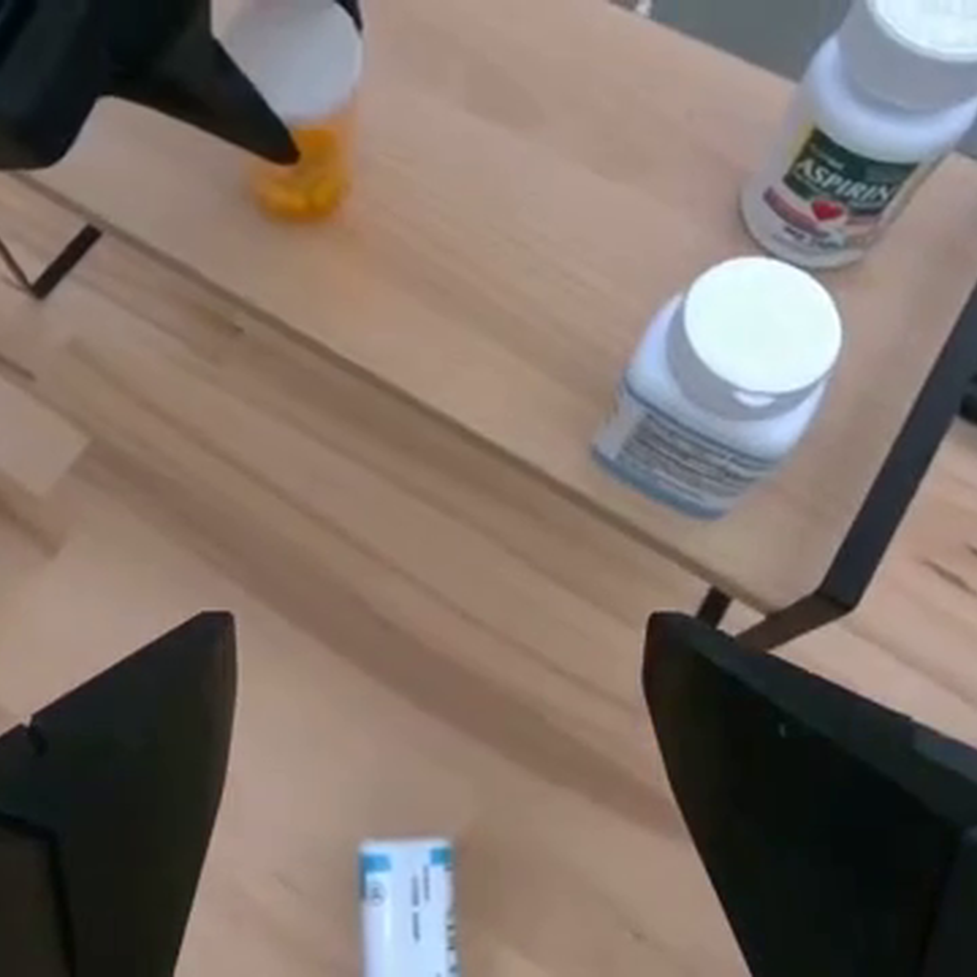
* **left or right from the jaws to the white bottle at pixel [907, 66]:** right
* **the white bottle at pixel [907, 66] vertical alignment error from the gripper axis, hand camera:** 0.081 m up
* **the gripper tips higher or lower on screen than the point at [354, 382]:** lower
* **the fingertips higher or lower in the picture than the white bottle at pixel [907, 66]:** lower
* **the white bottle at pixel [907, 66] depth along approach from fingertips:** 0.167 m
